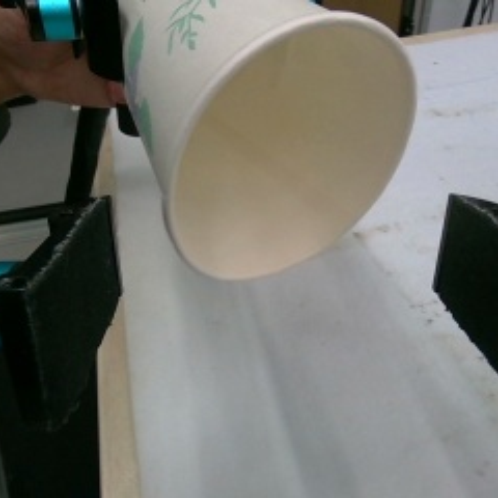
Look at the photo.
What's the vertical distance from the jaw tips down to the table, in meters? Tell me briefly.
The tips are 0.095 meters up.
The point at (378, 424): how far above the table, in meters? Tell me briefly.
It's 0.000 meters up.
